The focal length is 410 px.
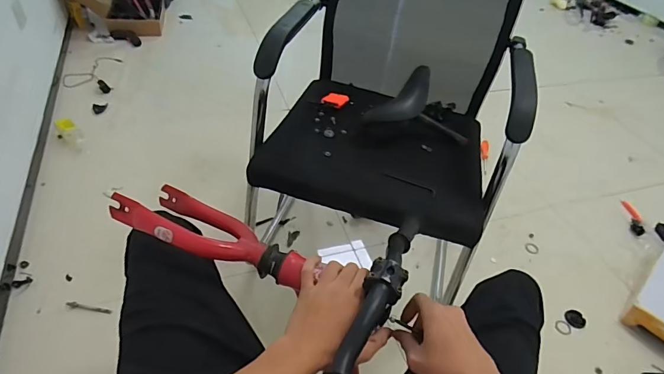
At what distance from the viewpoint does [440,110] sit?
1.014 meters

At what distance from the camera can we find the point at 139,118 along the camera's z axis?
166.8cm

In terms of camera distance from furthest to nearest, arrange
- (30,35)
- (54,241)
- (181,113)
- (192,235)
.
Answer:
1. (181,113)
2. (30,35)
3. (54,241)
4. (192,235)

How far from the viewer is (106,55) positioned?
76.45 inches

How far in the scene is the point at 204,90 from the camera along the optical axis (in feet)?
6.492

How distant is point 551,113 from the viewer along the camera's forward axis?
6.146ft

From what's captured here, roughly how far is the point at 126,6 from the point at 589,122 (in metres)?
2.277

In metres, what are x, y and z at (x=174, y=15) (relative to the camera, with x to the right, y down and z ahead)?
(-0.877, -0.956, 2.259)

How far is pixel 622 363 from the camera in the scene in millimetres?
1068

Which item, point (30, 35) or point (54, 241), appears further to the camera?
point (30, 35)

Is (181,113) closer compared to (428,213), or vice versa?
(428,213)

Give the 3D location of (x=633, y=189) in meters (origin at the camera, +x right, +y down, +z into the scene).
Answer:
(1.217, 0.008, 1.640)

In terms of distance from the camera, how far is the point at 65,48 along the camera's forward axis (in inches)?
73.85

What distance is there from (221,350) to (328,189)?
463 millimetres

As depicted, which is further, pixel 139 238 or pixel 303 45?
pixel 303 45

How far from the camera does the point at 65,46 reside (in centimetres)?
189.1

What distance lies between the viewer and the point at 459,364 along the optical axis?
1.321 feet

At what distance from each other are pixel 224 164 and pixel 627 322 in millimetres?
1391

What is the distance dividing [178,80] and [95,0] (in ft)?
2.036

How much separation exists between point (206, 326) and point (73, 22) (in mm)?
2150

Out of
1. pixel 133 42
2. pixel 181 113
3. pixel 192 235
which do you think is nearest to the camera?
pixel 192 235

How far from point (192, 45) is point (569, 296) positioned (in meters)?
2.065

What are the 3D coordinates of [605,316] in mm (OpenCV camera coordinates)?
(772, 367, 1148)
